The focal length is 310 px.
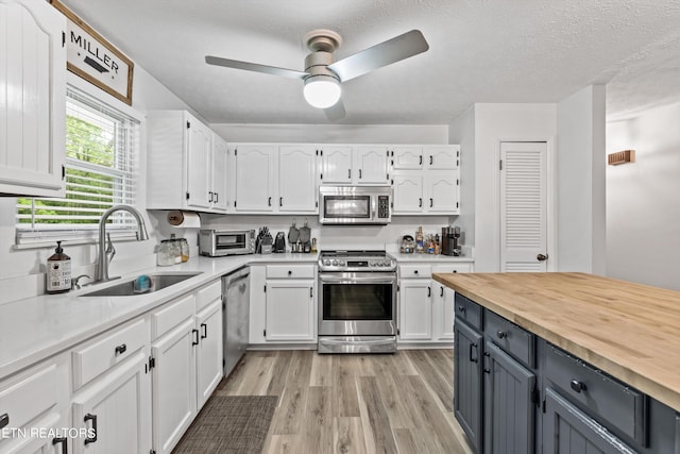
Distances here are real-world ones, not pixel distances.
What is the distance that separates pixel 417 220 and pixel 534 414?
277 cm

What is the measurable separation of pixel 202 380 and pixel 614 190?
17.1 feet

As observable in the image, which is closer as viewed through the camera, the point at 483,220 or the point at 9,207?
the point at 9,207

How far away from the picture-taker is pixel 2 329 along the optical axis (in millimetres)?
1023

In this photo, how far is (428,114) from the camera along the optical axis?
3.49 m

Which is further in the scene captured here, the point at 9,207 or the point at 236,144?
the point at 236,144

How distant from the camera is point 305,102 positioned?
3125mm

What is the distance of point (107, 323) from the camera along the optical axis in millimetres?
1142

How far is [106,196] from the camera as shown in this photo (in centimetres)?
212

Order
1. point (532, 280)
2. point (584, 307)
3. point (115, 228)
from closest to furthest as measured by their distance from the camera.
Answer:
point (584, 307)
point (532, 280)
point (115, 228)

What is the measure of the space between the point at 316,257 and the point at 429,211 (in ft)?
4.63

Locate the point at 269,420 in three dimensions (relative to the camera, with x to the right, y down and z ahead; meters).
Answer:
(-0.47, 1.28, 2.04)

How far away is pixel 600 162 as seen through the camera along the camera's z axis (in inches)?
110

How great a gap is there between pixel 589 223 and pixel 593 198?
0.23m

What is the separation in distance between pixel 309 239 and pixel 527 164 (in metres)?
2.50

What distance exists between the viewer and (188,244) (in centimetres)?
313

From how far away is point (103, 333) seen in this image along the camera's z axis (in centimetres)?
115

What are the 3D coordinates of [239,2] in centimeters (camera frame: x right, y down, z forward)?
(-55, -124, 170)

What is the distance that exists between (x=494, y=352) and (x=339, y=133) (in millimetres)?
3074

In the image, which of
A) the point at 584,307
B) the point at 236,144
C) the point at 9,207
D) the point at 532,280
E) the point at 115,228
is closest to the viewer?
the point at 584,307

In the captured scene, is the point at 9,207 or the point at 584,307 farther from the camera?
the point at 9,207

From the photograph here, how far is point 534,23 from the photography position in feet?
6.25

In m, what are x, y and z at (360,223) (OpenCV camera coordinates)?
(0.23, -0.04, 3.47)
